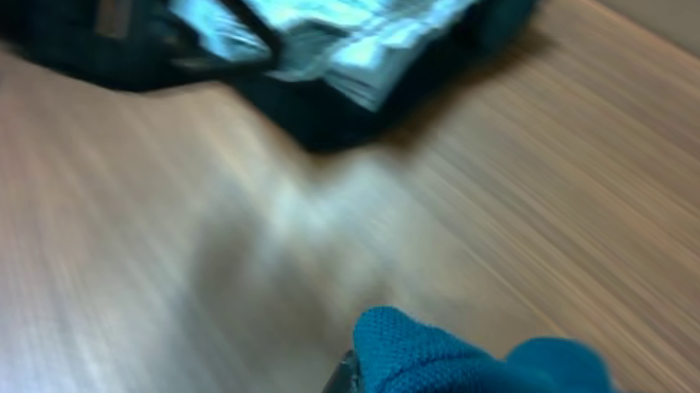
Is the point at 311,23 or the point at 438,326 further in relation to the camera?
the point at 311,23

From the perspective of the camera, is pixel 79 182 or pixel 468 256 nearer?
pixel 468 256

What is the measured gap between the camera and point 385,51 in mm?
337

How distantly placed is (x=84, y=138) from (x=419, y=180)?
297 millimetres

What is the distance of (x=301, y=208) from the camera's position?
1.187ft

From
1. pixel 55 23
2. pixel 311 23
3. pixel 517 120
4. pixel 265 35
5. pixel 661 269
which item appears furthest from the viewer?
pixel 517 120

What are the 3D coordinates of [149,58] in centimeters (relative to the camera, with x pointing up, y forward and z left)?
(5.2, 18.1, 7.4)

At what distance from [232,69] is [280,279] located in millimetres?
166

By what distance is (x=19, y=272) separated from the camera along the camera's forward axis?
1.196 feet

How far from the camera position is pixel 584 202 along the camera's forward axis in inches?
13.04

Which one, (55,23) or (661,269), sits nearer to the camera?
(55,23)

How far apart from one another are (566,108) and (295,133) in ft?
0.736

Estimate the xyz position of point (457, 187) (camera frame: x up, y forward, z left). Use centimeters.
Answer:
(0.7, 35.3, -8.3)

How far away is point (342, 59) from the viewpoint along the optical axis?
1.112 ft

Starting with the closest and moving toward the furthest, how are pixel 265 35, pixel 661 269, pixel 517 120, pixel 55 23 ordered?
pixel 55 23
pixel 265 35
pixel 661 269
pixel 517 120

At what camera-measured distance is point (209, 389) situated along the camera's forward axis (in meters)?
0.300

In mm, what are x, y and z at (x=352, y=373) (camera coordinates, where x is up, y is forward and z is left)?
(-30, 79, -1)

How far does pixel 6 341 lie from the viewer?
33.7 centimetres

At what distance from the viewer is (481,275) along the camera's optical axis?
1.029 ft

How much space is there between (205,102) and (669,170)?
39.0 centimetres

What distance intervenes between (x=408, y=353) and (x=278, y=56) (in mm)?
185

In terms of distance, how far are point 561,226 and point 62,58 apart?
0.303 meters

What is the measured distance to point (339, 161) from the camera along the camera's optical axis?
1.244 feet
